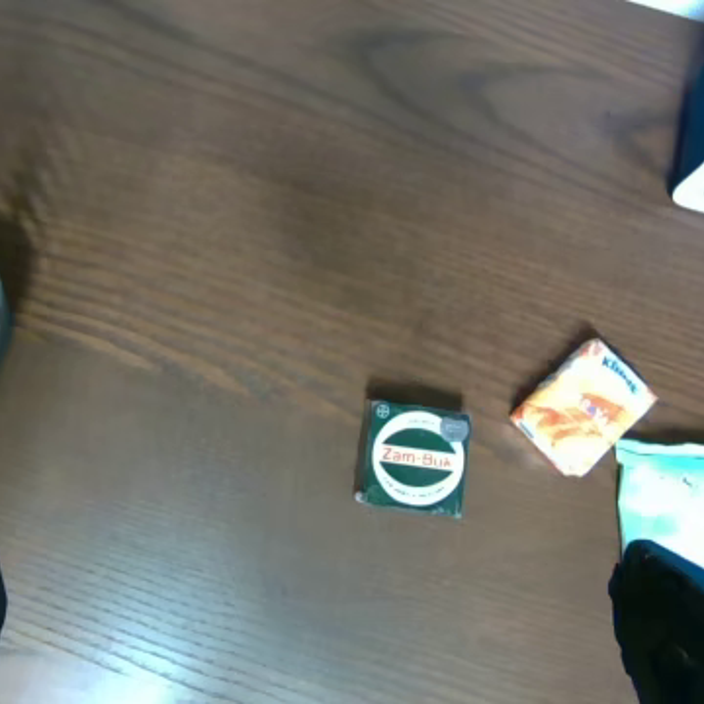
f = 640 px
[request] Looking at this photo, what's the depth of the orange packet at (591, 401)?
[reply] 15.3 inches
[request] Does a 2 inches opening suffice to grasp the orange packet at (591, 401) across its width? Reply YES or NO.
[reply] NO
